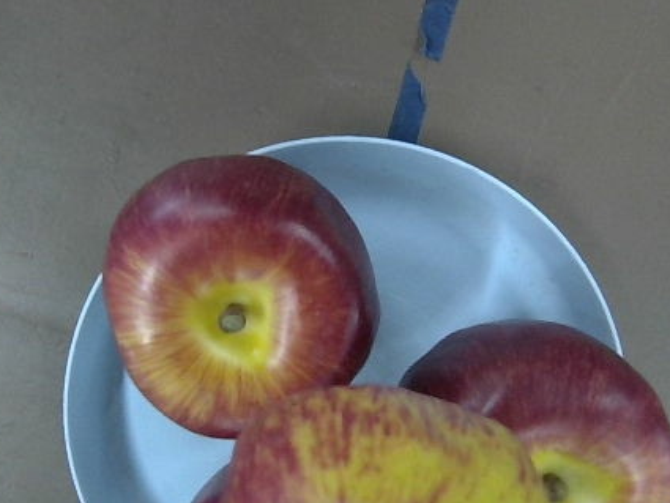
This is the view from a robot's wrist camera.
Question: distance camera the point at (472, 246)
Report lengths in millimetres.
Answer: 244 millimetres.

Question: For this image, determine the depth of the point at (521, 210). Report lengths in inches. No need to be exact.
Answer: 9 inches.

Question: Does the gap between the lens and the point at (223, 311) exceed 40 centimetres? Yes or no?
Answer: No.

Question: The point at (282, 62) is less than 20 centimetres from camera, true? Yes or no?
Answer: No.

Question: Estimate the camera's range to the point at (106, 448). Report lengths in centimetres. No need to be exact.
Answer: 25 centimetres.

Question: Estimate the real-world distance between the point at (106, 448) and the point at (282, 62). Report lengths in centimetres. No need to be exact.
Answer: 14 centimetres.

